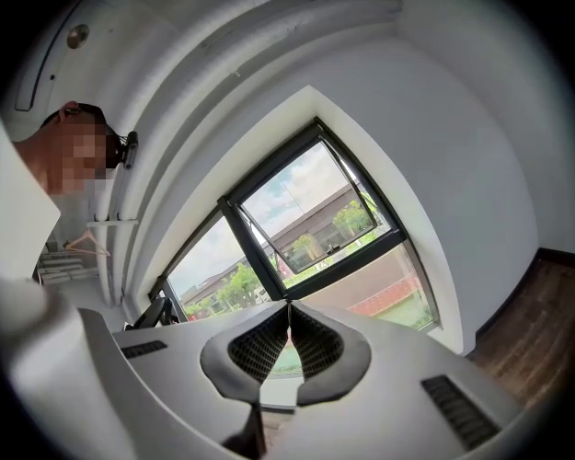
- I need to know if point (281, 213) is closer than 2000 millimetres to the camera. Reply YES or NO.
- YES
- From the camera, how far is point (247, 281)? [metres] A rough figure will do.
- about 1.12 metres
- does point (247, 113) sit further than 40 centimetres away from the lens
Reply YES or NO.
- YES
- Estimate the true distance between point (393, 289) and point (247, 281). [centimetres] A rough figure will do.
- about 112 centimetres
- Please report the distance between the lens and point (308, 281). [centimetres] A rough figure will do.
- about 87 centimetres
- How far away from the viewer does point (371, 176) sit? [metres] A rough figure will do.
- about 0.69 metres
